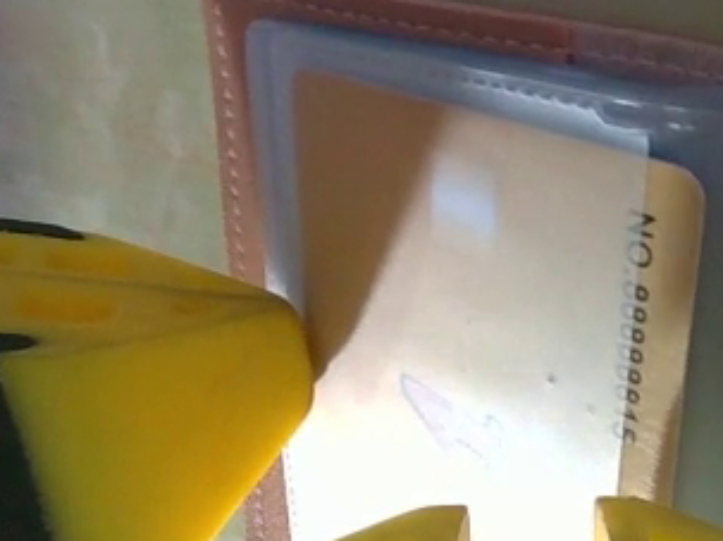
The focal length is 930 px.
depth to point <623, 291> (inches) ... 3.4
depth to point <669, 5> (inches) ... 3.3
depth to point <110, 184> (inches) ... 7.0
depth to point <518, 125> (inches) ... 3.5
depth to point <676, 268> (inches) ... 3.2
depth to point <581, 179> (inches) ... 3.4
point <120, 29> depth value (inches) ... 6.2
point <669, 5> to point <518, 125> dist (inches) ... 0.7
